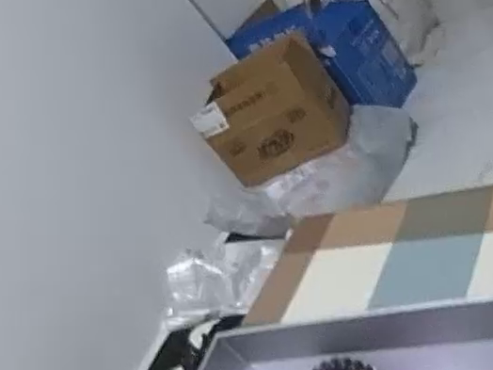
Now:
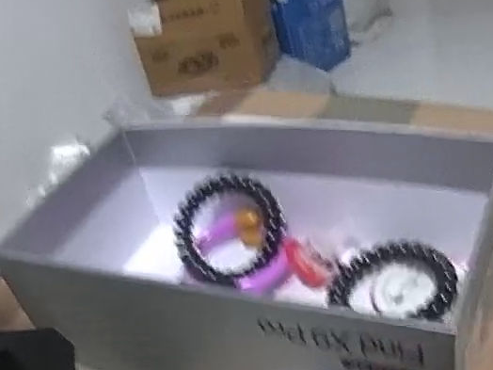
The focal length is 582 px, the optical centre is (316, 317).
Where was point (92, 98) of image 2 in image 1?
[189, 206]
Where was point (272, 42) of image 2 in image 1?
[338, 99]
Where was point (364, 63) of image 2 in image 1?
[434, 84]
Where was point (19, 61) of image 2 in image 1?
[106, 200]
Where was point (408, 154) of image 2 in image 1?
[489, 316]
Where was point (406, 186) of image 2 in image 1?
out of view
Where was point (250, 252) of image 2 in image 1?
out of view
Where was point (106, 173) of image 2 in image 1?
out of view
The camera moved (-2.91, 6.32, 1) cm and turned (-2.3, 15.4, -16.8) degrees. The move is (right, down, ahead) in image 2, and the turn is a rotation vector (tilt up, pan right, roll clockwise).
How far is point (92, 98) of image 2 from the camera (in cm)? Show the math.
Match in image 1: (189, 206)
Lens distortion: too large to triangulate
Depth ≈ 109.4 cm
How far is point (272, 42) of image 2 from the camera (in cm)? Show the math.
Match in image 1: (338, 99)
Lens distortion: too large to triangulate
Depth ≈ 114.1 cm
